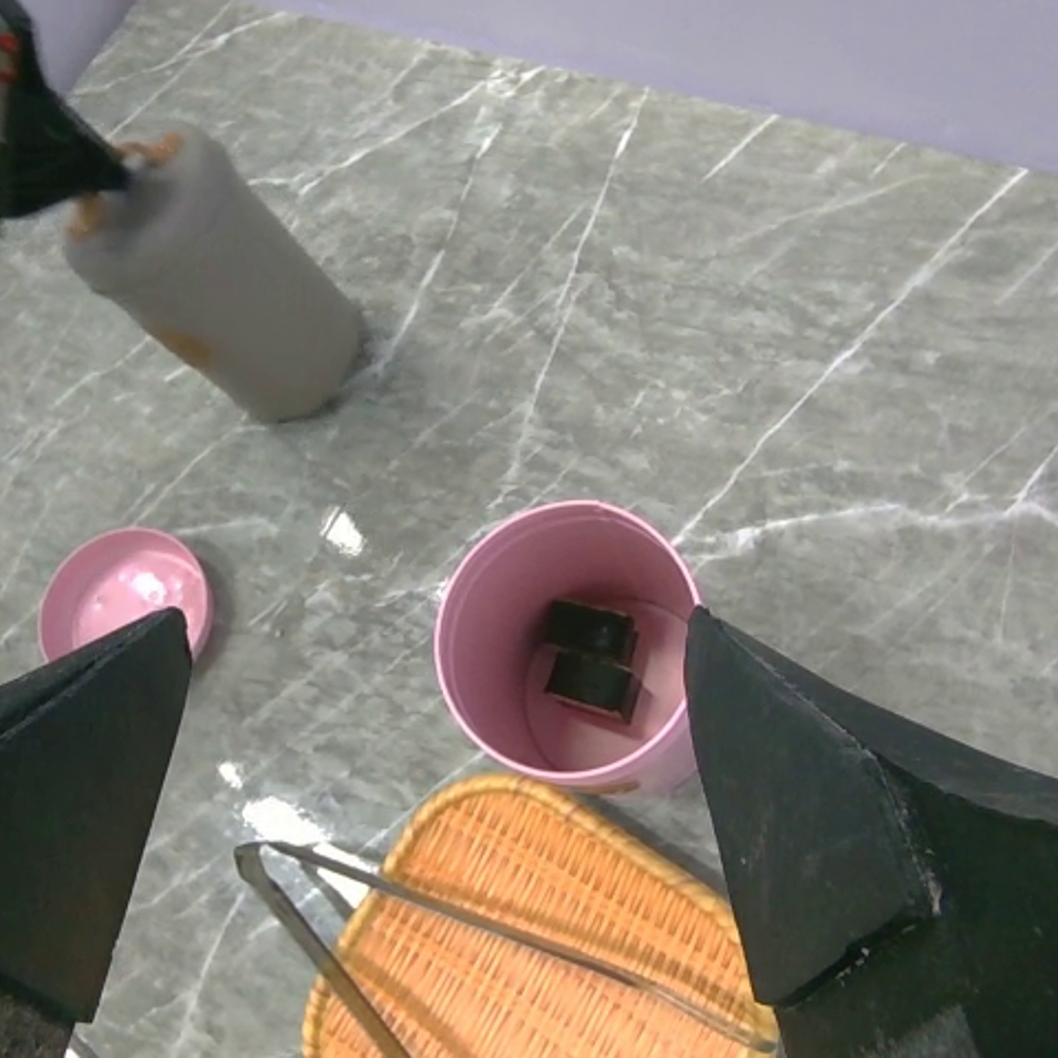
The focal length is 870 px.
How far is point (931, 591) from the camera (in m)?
0.436
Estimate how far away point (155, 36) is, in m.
0.797
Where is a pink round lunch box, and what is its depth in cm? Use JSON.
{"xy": [474, 662], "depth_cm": 38.5}
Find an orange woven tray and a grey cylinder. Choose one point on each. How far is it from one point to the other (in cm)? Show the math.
Orange woven tray: pixel (490, 860), depth ≈ 44.3 cm
Grey cylinder: pixel (214, 276), depth ≈ 47.4 cm
Offset across the image ≈ 34.3 cm
Depth offset = 47.4 − 44.3 = 3.1 cm
Distance = √(offset across the image² + depth offset²) = √(34.3² + 3.1²) = 34.4 cm
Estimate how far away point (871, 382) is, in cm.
48.1
